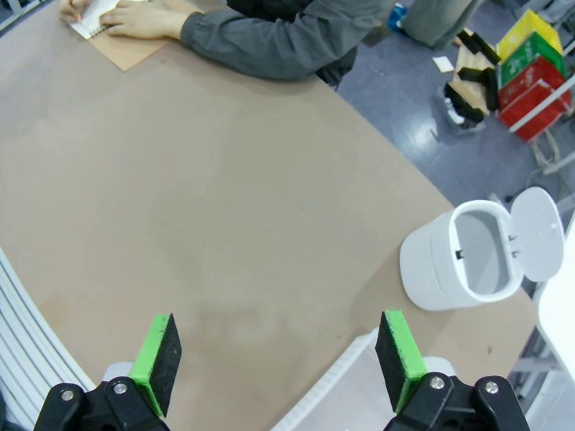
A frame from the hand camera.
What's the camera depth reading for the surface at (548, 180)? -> 1852 mm.
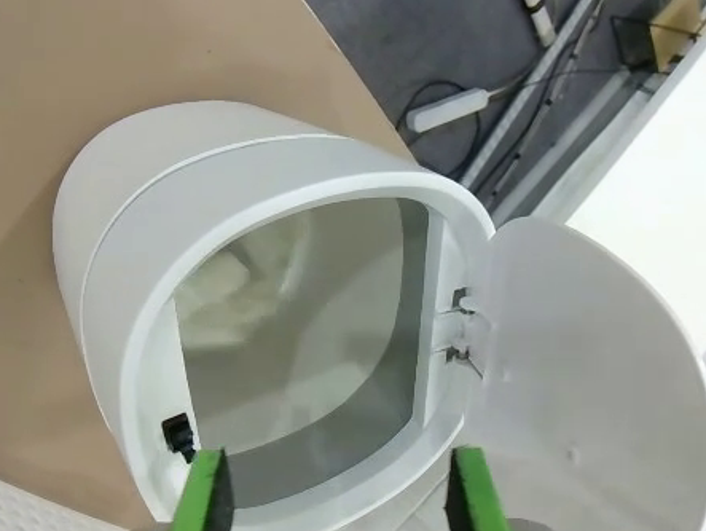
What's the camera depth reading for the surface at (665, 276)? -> 632 mm.
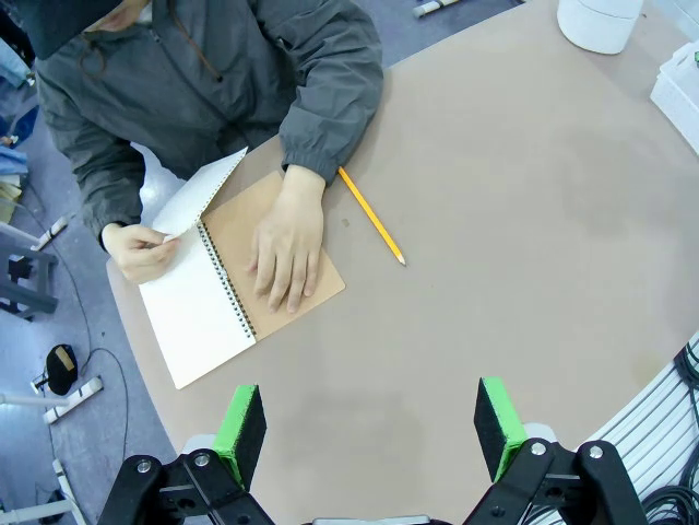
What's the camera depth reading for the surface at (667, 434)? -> 465 mm.
